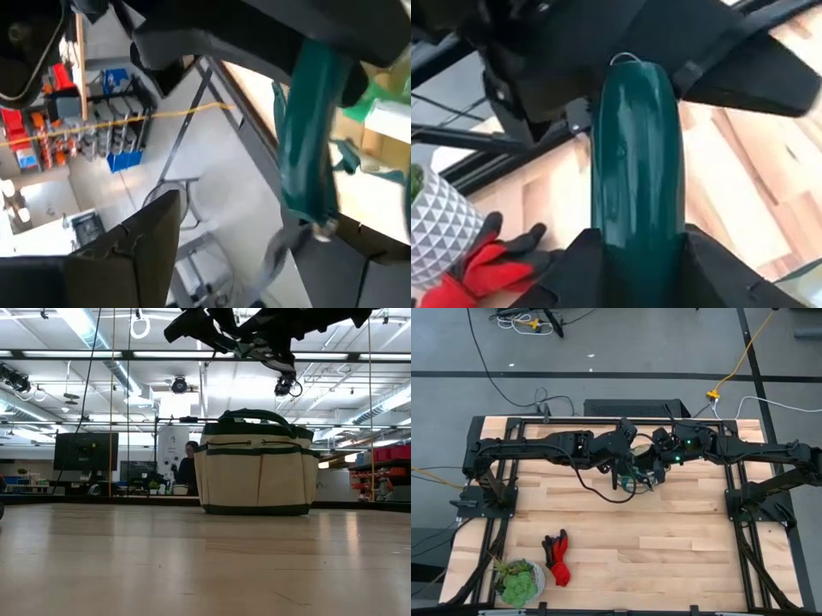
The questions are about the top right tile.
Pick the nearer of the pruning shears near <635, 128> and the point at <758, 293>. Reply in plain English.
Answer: Going with the point at <758, 293>.
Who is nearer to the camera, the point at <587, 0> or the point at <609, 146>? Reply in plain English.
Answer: The closer one is the point at <609, 146>.
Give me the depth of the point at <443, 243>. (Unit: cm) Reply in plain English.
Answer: 51.4 cm, roughly.
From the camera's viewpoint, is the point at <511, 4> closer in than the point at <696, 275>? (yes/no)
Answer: no
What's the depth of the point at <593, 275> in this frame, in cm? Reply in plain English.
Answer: About 7.5 cm.
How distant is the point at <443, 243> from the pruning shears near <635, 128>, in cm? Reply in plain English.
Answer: About 48.2 cm apart.
